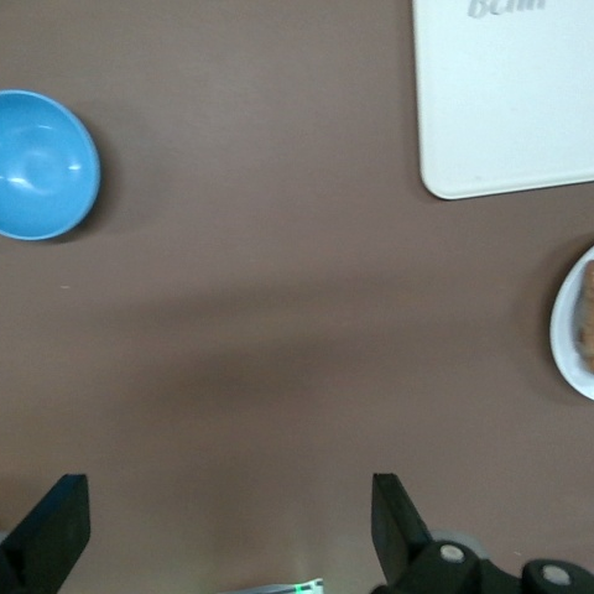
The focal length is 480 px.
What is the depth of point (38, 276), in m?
0.519
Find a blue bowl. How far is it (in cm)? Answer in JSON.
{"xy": [20, 155], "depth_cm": 47.6}
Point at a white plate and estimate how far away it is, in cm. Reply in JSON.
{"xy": [564, 324], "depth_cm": 55.8}
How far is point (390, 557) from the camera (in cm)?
12.6
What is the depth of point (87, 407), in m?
0.558
